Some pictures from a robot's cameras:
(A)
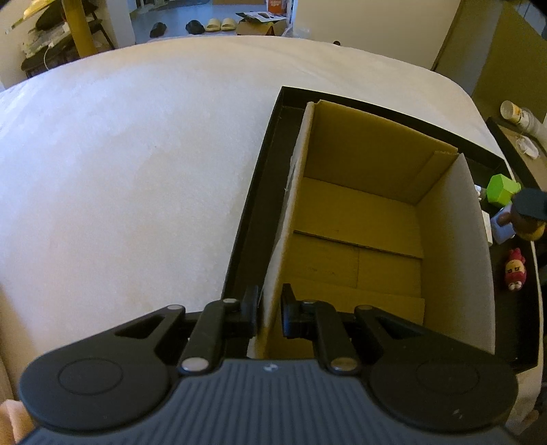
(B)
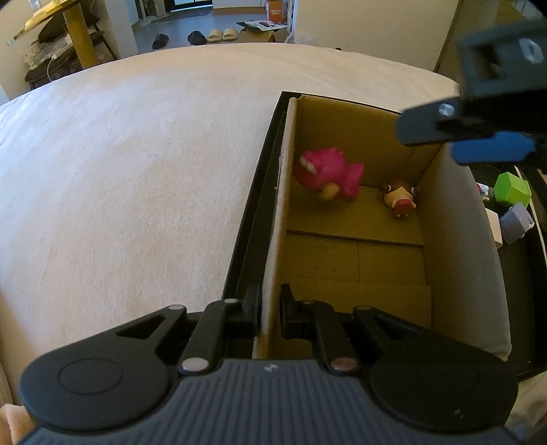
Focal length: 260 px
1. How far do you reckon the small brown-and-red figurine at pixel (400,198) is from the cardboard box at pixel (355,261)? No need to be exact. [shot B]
approximately 7 cm
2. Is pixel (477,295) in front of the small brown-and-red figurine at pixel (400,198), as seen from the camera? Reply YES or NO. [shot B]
YES
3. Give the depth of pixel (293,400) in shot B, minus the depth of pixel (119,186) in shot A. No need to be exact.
-20 cm
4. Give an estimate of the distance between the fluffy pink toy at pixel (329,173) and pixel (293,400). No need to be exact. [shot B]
approximately 19 cm
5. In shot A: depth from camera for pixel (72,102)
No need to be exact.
approximately 33 cm
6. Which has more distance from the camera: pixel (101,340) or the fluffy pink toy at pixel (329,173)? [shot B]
the fluffy pink toy at pixel (329,173)
